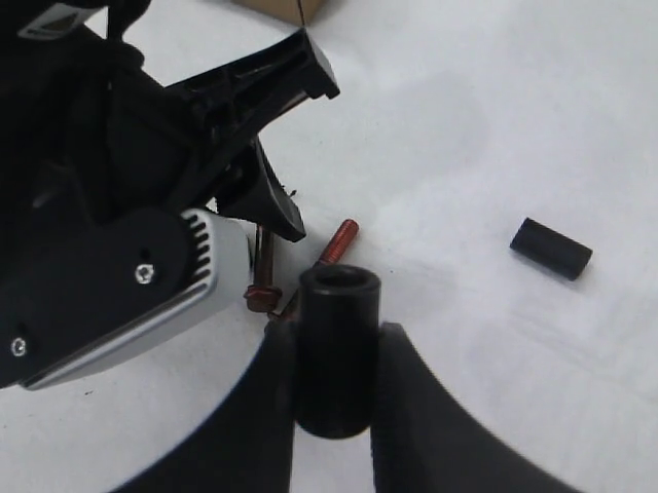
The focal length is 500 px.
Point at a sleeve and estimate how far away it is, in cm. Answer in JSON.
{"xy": [337, 353], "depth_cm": 10.8}
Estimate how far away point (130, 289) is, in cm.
12.6
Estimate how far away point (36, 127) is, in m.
0.138
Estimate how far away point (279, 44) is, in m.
0.185
